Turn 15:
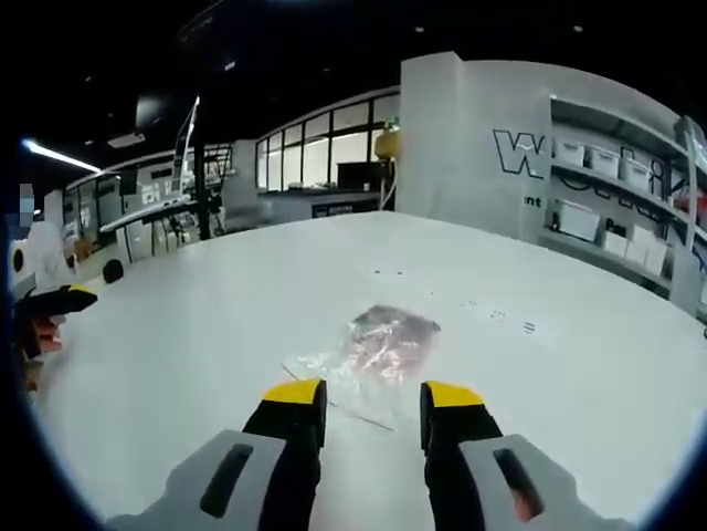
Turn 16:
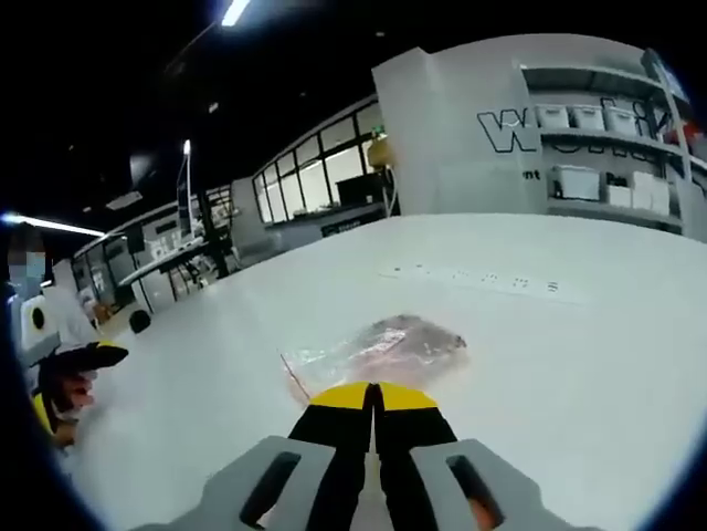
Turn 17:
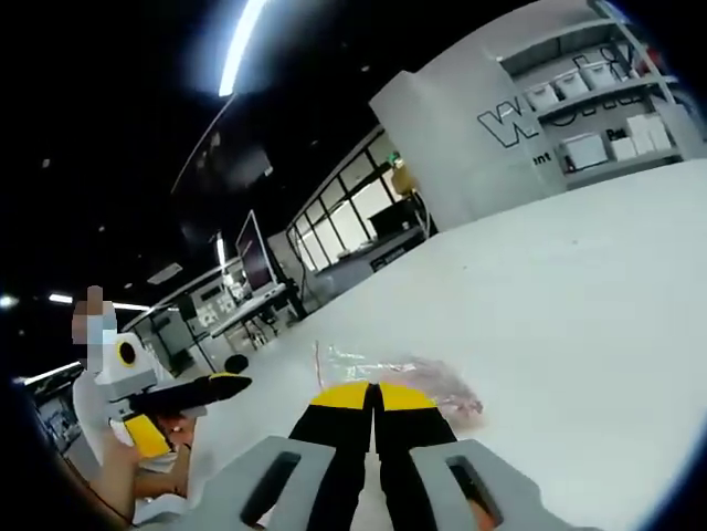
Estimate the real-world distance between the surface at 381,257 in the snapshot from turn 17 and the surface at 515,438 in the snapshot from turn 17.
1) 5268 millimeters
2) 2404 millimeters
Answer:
2)
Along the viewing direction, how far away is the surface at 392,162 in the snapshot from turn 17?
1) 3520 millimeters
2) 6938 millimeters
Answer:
1)
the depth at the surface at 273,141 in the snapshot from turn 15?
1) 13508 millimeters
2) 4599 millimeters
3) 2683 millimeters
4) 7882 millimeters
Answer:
2)
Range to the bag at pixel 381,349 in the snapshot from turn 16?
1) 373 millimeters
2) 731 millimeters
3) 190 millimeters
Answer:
3)
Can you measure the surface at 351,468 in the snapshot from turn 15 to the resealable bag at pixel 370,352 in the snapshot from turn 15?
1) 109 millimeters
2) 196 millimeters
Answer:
1)
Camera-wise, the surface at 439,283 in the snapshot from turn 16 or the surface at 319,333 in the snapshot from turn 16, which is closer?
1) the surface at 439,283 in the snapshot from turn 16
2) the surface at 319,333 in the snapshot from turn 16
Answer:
2)
